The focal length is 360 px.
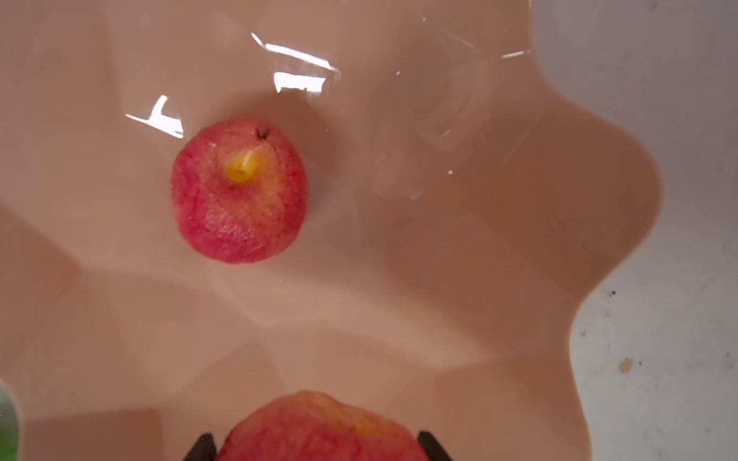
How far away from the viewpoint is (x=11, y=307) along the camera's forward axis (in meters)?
0.127

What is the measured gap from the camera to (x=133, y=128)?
0.515ft

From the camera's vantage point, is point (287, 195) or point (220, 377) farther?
point (220, 377)

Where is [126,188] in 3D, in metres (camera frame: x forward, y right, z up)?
(0.158, -0.116, 0.019)

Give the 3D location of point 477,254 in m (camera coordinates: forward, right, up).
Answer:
(0.166, 0.045, -0.010)

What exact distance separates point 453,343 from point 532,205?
0.061 m

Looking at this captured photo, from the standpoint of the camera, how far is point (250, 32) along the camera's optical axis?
0.560ft

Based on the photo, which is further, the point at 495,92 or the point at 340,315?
the point at 495,92

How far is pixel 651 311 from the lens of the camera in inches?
8.09

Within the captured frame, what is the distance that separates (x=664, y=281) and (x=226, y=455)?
22.4cm

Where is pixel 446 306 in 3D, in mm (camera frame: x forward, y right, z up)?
(165, 33, -32)

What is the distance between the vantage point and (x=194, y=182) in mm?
129

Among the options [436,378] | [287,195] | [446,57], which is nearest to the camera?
[287,195]

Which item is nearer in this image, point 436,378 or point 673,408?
point 436,378

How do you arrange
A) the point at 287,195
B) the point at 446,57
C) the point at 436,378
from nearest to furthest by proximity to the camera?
the point at 287,195 → the point at 436,378 → the point at 446,57

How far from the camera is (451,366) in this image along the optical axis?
15.8cm

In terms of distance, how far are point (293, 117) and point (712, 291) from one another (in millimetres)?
226

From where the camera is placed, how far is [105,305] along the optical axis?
14.9 centimetres

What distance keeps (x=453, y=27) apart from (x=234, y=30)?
10.8 cm

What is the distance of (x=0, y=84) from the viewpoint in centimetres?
12.1

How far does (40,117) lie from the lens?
132mm

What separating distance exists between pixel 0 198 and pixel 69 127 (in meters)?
0.039

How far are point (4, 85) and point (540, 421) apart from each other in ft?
0.762
